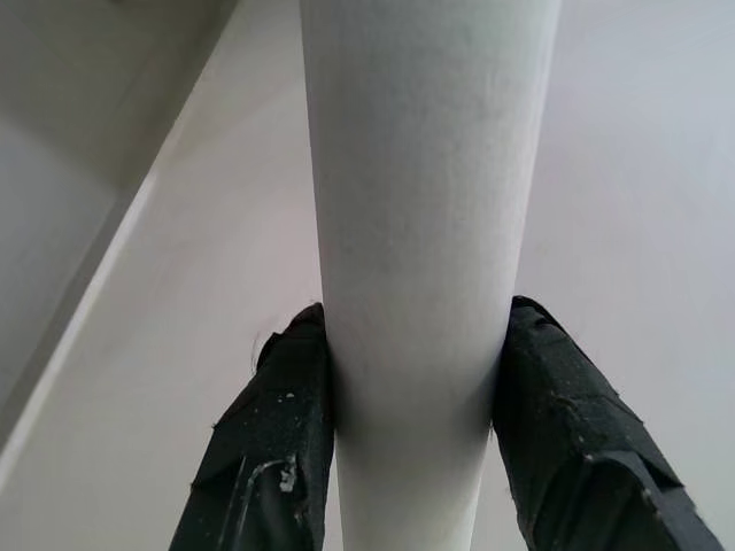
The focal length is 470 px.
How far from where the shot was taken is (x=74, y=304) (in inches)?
32.45

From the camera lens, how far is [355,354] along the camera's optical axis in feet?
0.244

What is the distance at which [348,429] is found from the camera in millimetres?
85

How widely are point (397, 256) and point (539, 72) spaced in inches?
1.21

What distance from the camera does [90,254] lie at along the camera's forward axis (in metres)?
0.852

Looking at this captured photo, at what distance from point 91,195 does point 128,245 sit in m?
0.118

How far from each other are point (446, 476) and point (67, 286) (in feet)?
3.001

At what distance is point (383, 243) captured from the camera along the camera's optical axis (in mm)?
64

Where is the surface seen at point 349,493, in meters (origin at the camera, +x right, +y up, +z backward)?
(-0.004, -0.046, -0.097)

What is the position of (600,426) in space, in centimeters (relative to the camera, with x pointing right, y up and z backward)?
(3.0, -2.0, -6.0)

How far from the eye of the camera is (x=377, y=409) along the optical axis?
3.05 inches

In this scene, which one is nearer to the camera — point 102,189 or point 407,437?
point 407,437

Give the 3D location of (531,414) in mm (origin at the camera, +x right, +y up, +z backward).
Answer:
(24, -22, -70)

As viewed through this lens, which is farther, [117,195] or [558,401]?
[117,195]

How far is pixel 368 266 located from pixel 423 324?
0.039 ft

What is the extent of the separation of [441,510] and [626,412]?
0.044 metres

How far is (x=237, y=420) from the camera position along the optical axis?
64 mm

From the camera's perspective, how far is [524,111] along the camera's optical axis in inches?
2.43

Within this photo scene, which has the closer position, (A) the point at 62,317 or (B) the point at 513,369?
(B) the point at 513,369

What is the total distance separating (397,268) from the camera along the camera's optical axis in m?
0.065

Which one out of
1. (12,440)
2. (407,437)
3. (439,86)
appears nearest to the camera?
(439,86)

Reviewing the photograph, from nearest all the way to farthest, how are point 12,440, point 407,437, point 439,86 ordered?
point 439,86
point 407,437
point 12,440
